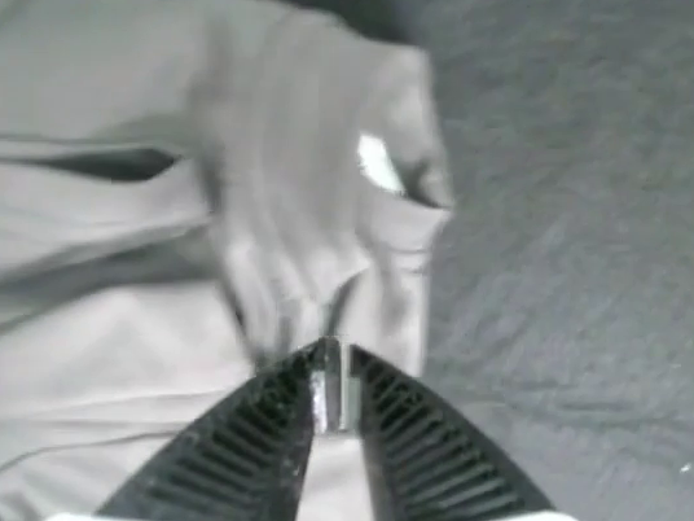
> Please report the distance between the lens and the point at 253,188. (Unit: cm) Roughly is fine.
Roughly 15 cm.
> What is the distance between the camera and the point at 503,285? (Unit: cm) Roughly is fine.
17 cm from the camera.
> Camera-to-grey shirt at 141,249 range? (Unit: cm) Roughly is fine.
Roughly 16 cm from the viewpoint.
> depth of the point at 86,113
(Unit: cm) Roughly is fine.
Roughly 15 cm.
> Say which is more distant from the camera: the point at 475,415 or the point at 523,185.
My answer is the point at 475,415.
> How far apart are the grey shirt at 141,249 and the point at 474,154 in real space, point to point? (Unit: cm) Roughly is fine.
Estimated: 9 cm.
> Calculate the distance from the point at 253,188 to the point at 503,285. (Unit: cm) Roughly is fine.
Just about 8 cm.
